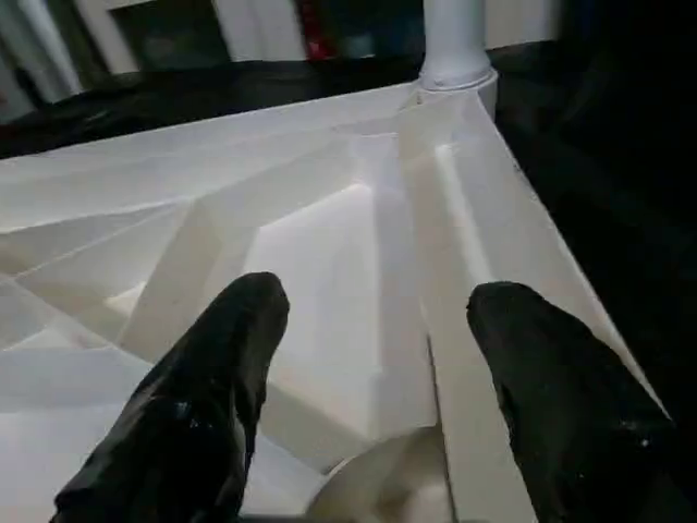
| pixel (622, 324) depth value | 18.1 cm |
